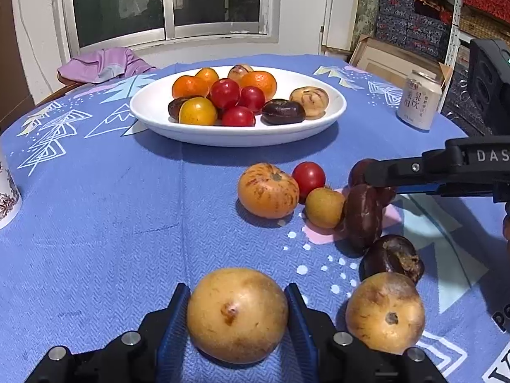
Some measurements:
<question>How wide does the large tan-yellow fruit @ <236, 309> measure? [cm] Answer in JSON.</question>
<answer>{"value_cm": 4}</answer>
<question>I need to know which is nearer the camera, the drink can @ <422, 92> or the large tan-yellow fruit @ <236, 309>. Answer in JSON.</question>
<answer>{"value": "large tan-yellow fruit"}</answer>
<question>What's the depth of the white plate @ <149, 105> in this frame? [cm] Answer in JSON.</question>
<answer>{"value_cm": 27}</answer>
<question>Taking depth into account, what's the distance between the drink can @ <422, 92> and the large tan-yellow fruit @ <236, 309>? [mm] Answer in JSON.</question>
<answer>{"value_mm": 401}</answer>
